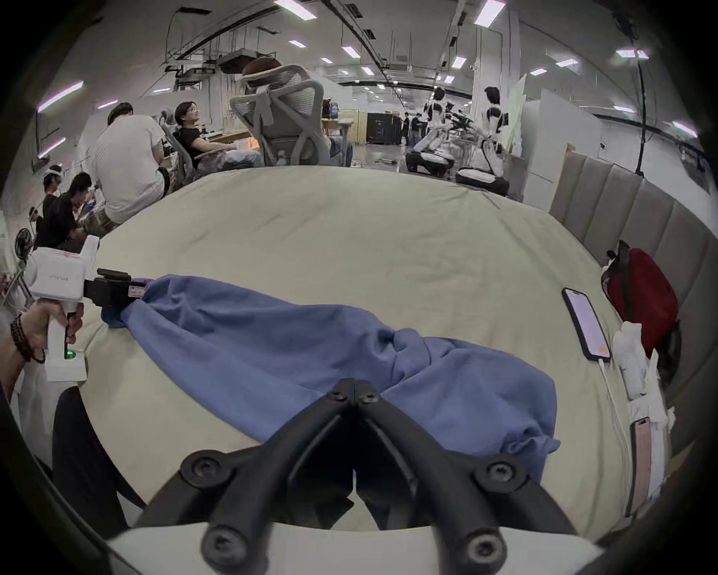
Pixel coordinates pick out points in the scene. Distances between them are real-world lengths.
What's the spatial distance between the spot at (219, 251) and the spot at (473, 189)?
Approx. 36.3in.
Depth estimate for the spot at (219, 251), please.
Approx. 13.3in.
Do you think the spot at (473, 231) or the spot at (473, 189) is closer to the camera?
The spot at (473, 231).
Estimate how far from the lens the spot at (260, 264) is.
Approx. 12.2in.
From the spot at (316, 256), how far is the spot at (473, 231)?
Approx. 14.0in.
